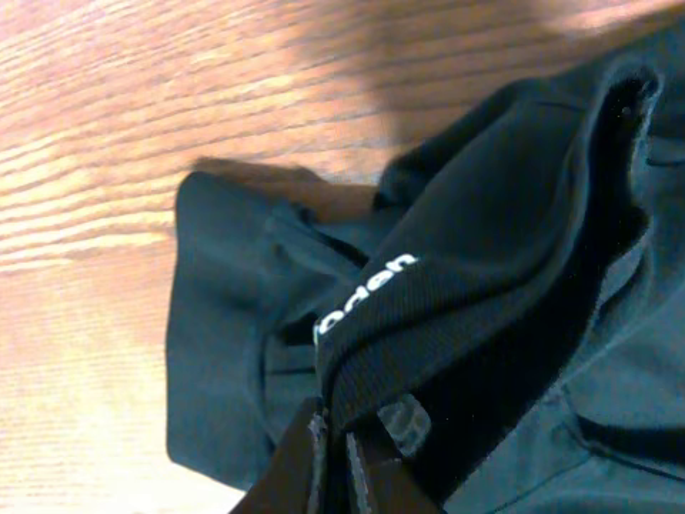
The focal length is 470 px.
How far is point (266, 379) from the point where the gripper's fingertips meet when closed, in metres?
0.178

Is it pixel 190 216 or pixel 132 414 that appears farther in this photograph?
pixel 132 414

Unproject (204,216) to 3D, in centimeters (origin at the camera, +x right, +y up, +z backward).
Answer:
(-7.6, 2.3, -25.7)

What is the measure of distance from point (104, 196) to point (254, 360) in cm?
13.9

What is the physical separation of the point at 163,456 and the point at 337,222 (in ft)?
0.677

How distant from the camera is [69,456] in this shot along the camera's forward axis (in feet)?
1.102

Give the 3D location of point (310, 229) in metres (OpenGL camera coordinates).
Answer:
(-0.016, 0.014, -0.227)

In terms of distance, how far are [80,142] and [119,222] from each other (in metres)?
0.054

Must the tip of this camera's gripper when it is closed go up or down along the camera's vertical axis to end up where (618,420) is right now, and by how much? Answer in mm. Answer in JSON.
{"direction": "down", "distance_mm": 49}

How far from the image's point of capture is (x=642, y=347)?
0.226 metres

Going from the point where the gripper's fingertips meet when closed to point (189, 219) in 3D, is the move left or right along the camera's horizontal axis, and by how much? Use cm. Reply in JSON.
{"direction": "left", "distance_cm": 8.5}

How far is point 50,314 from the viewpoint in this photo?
1.030ft

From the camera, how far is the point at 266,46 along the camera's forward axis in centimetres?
24.5

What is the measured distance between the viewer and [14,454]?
1.144 feet

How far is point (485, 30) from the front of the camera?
0.220 metres

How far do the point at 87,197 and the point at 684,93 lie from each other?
32.3 centimetres

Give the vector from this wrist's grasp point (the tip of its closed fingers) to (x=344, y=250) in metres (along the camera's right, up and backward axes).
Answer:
(0.003, 0.037, -0.132)

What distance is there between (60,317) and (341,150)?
8.87 inches

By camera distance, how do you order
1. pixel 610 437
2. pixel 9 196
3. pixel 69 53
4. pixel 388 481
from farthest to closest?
pixel 9 196 → pixel 69 53 → pixel 610 437 → pixel 388 481

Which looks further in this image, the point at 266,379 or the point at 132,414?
the point at 132,414

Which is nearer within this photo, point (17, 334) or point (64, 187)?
point (64, 187)

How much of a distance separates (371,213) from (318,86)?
7.2cm

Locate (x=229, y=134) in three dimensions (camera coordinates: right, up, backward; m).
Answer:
(-0.064, 0.068, -0.259)

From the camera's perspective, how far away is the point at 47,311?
0.314 meters

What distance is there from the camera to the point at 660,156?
0.666 feet

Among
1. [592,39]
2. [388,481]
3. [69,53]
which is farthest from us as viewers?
[69,53]

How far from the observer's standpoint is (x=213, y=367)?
281 millimetres
